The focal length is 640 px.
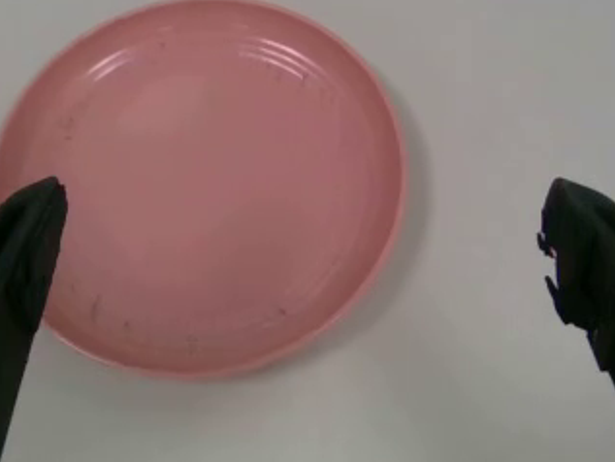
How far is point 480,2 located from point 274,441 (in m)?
0.22

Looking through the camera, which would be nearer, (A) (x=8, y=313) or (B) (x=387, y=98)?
(A) (x=8, y=313)

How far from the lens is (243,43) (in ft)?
0.92

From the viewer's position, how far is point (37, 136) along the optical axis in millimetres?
267

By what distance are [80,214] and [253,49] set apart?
105 millimetres

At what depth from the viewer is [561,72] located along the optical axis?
0.29 meters

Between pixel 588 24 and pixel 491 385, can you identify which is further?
pixel 588 24

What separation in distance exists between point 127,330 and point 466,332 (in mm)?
130

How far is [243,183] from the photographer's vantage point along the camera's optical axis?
271 millimetres

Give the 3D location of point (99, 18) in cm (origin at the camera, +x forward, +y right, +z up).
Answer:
(30.3, -10.3, 10.5)

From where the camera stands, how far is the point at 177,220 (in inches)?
10.47

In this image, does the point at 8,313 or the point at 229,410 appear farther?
the point at 229,410

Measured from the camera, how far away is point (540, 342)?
0.24 m

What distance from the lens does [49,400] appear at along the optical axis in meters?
0.24

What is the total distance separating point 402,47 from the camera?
29.4 centimetres

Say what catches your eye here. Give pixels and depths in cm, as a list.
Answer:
- pink plate (198, 183): 27.2 cm

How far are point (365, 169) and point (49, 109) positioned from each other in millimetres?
140

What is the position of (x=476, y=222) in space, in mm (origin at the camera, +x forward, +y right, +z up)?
(261, 67, 4)
